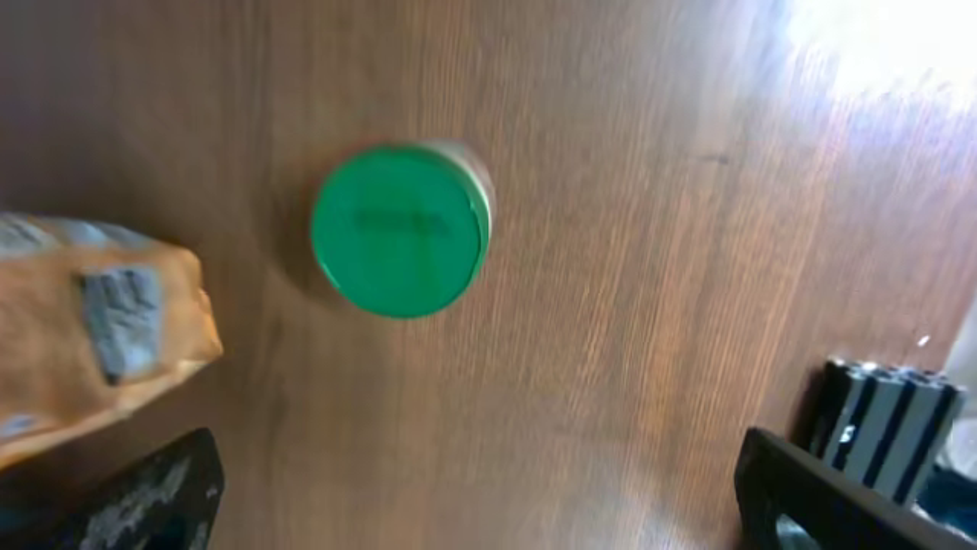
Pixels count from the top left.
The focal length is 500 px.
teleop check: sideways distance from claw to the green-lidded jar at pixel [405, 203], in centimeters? 3.0 cm left
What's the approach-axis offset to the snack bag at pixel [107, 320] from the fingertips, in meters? roughly 0.129 m
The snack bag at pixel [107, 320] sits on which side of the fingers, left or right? left
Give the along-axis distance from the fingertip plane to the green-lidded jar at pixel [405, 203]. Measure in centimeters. roughly 10.6 cm
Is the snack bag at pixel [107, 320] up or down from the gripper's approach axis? down
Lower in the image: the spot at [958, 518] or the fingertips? the spot at [958, 518]
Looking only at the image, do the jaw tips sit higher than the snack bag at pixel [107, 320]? no
